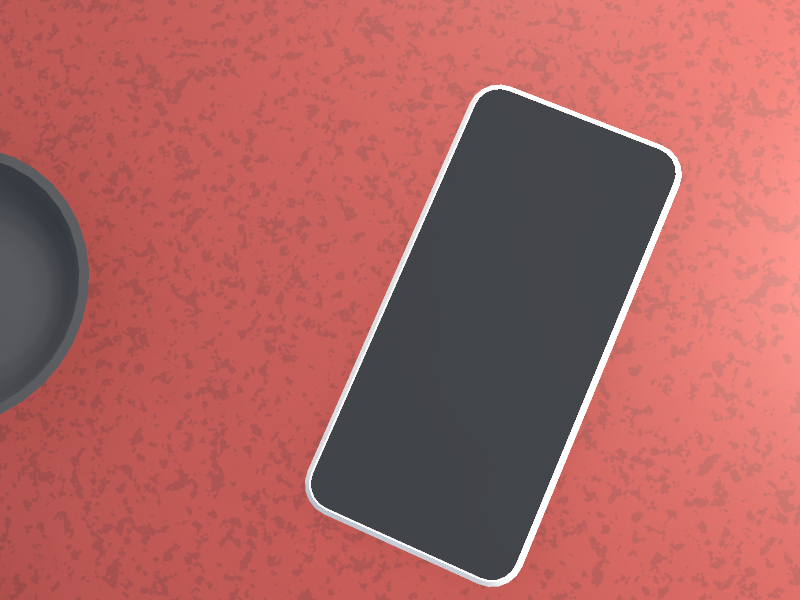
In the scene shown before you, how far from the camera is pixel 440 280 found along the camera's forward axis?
34.2 cm

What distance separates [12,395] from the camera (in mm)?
330

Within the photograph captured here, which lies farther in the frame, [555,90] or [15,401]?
[555,90]

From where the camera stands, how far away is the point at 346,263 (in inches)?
13.90

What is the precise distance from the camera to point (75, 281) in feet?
1.12

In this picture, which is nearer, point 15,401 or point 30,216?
point 15,401

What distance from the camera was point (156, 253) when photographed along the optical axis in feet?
1.18

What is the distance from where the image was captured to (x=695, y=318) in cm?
34.2

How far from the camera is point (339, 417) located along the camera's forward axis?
1.106ft

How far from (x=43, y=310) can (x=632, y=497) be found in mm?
192

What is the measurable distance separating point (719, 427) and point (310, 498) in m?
0.12

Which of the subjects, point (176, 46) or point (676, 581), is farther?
point (176, 46)

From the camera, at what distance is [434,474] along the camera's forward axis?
1.091ft

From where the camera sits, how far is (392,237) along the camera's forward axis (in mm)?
353

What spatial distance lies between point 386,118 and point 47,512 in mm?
163

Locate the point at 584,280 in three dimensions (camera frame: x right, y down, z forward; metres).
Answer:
(0.056, -0.006, 0.338)

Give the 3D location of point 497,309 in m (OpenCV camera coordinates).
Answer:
(0.030, 0.003, 0.339)

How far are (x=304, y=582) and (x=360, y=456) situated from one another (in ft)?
0.14

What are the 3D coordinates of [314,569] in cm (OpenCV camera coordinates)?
(-2.6, 8.2, 33.9)

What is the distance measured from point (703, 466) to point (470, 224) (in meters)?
0.10

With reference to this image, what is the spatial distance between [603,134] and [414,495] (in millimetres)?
124
